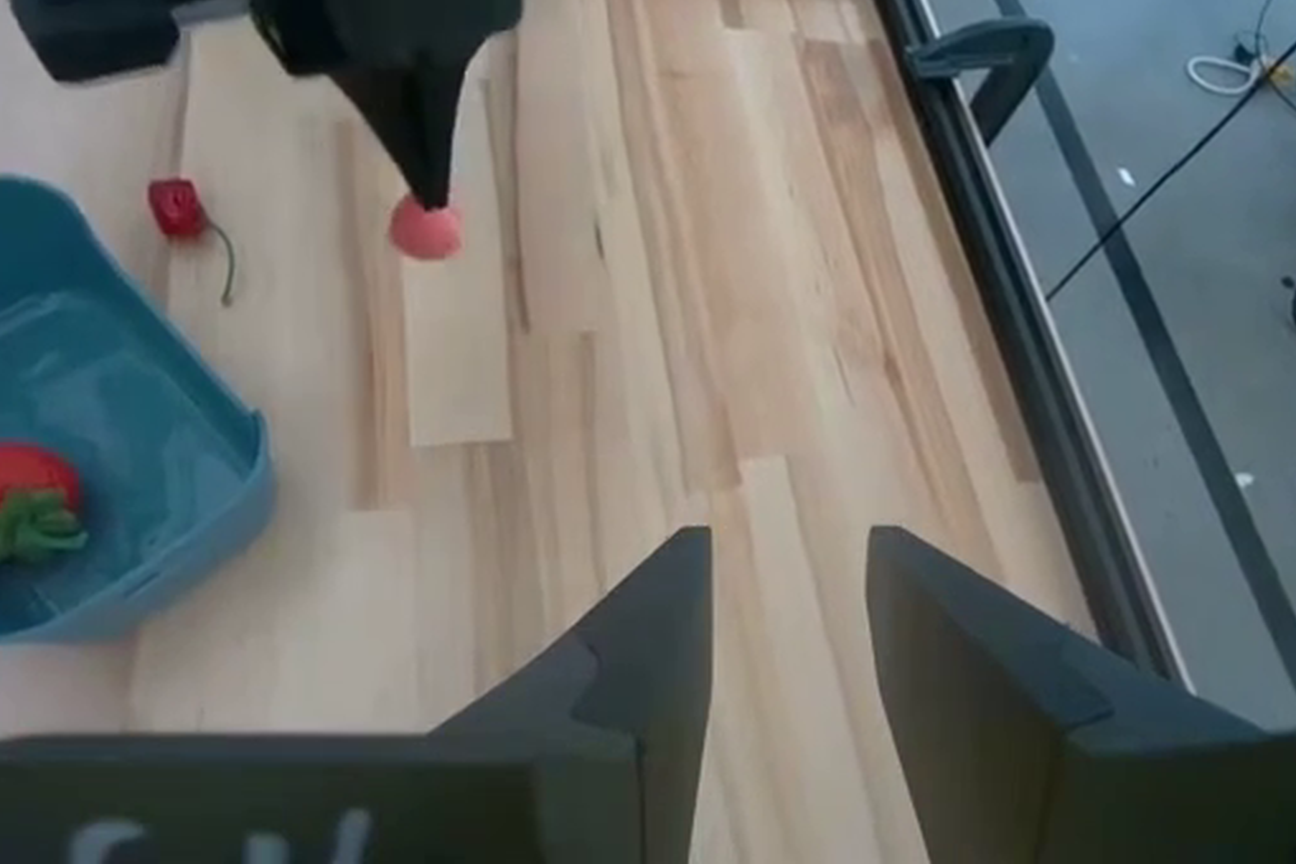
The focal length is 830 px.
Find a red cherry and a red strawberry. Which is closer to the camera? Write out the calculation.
Red cherry: pixel (179, 204), depth ≈ 34.5 cm
Red strawberry: pixel (6, 509), depth ≈ 26.6 cm
Comparison: 26.6 < 34.5
Closer to the camera: red strawberry
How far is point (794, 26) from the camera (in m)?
0.507
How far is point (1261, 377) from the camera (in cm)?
170.2
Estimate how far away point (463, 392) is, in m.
0.355
